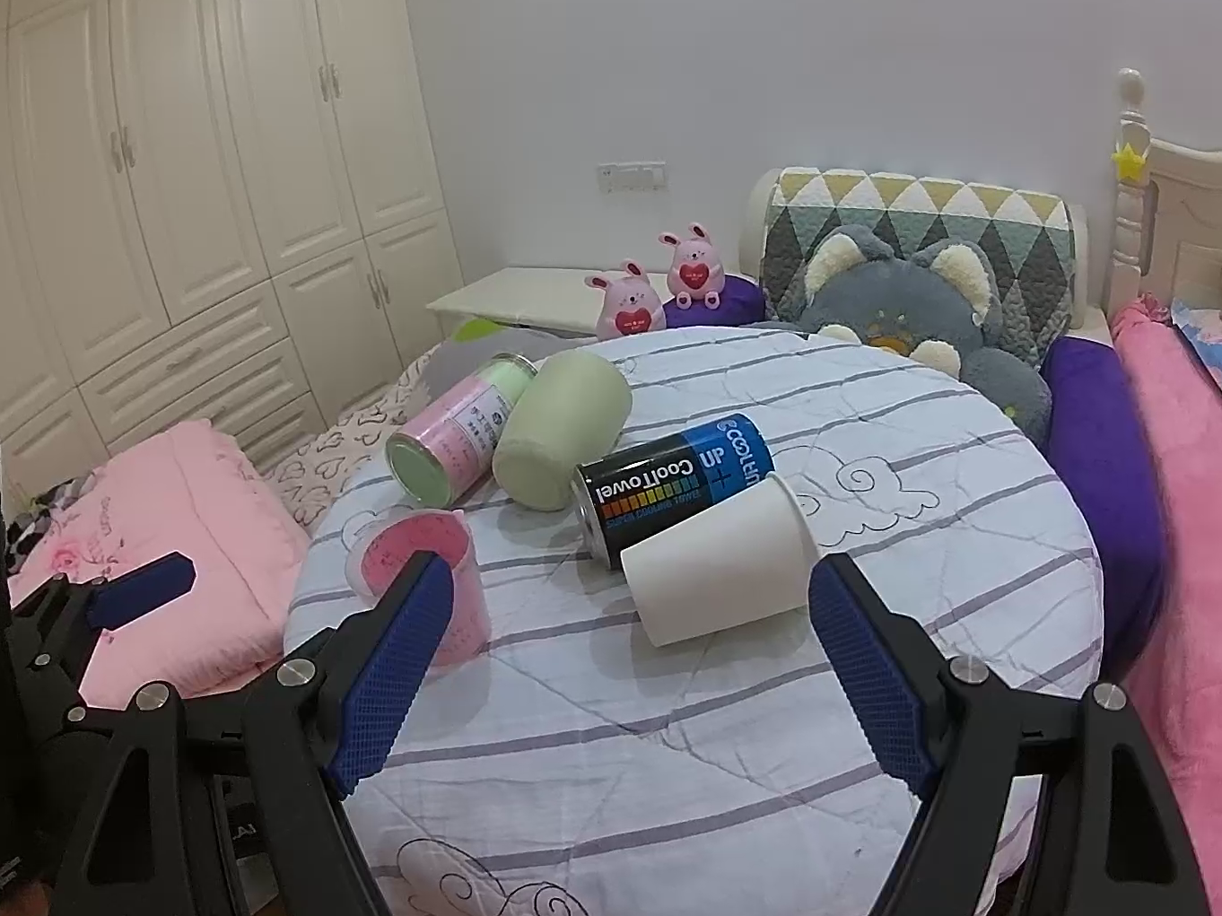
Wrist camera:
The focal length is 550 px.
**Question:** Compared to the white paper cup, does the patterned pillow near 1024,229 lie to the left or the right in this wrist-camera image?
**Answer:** right

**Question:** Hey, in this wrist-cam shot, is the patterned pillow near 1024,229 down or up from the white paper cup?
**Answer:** up

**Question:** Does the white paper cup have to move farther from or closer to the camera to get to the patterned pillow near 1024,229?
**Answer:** farther

